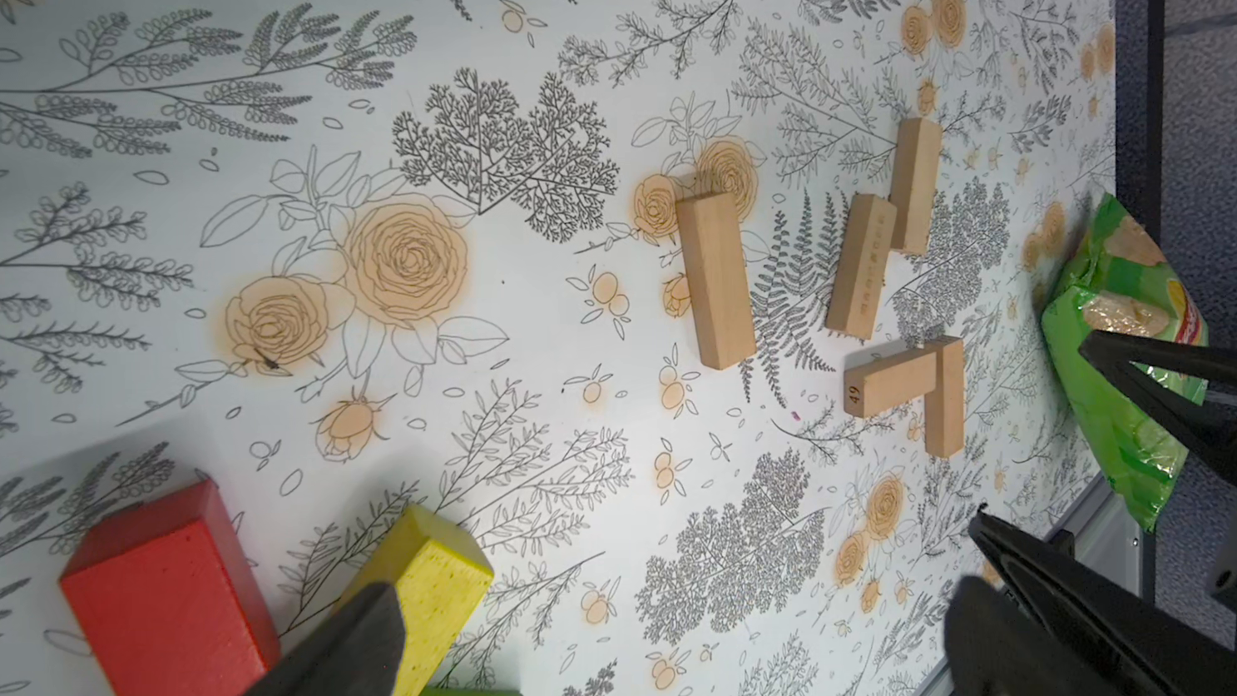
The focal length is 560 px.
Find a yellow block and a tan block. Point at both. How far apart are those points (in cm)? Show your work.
Yellow block: at (427, 556), depth ≈ 17.8 cm
Tan block: at (710, 226), depth ≈ 25.1 cm
Offset across the image ≈ 14.2 cm
Depth offset = 25.1 − 17.8 = 7.3 cm
Total distance = √(offset across the image² + depth offset²) = √(14.2² + 7.3²) = 16.0 cm
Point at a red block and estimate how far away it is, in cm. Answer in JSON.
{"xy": [160, 588], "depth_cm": 14.2}
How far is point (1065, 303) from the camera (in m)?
0.434
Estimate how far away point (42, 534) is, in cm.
14.9
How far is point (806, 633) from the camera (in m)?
0.335
